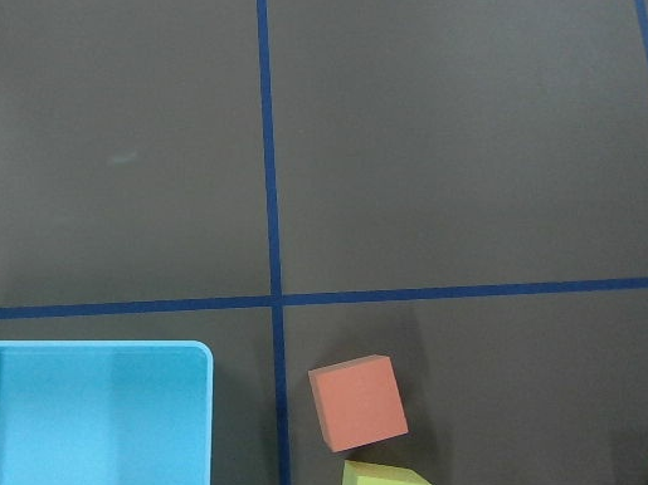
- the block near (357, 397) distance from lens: 18.5in
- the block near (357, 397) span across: 2.7in
